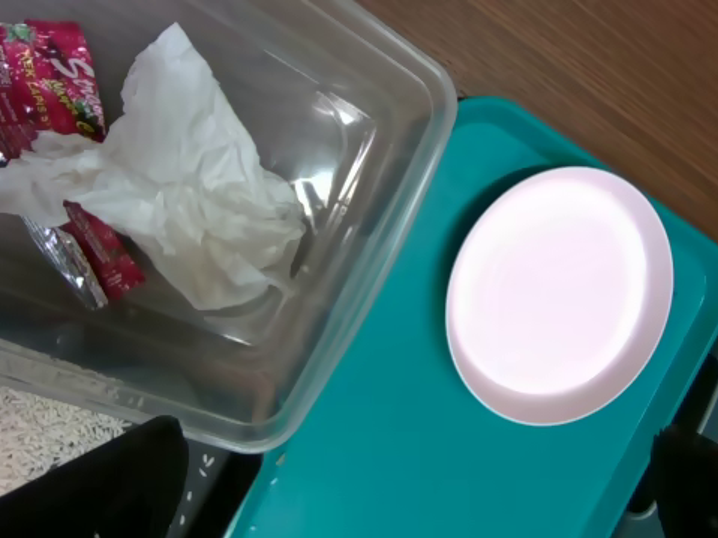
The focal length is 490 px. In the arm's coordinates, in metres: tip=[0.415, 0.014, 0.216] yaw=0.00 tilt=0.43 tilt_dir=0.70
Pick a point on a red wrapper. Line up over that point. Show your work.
Red wrapper: at (32, 75)
Going straight down, the gripper lands at: (301, 263)
Offset right in the image ≈ -0.121 m
Offset up in the image ≈ 0.097 m
Image right, in the arm's axes = (cos(yaw), sin(yaw)) = (cos(0.00), sin(0.00)) = (1.000, 0.000)
Image up, in the arm's axes = (-sin(yaw), cos(yaw)) = (0.000, 1.000)
Move = offset right * image right + offset up * image up = -0.121 * (1.000, 0.000) + 0.097 * (0.000, 1.000) = (-0.121, 0.097) m
Goal = tip + move = (0.415, 0.014) + (-0.121, 0.097) = (0.294, 0.111) m
Distance to move = sqrt((-0.121)^2 + 0.097^2) = 0.155 m
Lined up before the move (within 0.02 m)? 0.155 >= 0.02, so no
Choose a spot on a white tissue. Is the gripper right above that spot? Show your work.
White tissue: at (167, 179)
Going straight down, the gripper lands at: (301, 263)
Offset right in the image ≈ -0.066 m
Offset up in the image ≈ 0.051 m
Image right, in the arm's axes = (cos(yaw), sin(yaw)) = (cos(0.00), sin(0.00)) = (1.000, 0.000)
Image up, in the arm's axes = (-sin(yaw), cos(yaw)) = (0.000, 1.000)
Move = offset right * image right + offset up * image up = -0.066 * (1.000, 0.000) + 0.051 * (0.000, 1.000) = (-0.066, 0.051) m
Goal = tip + move = (0.415, 0.014) + (-0.066, 0.051) = (0.349, 0.065) m
Distance to move = sqrt((-0.066)^2 + 0.051^2) = 0.083 m
Lined up (within 0.02 m)? 0.083 >= 0.02, so no
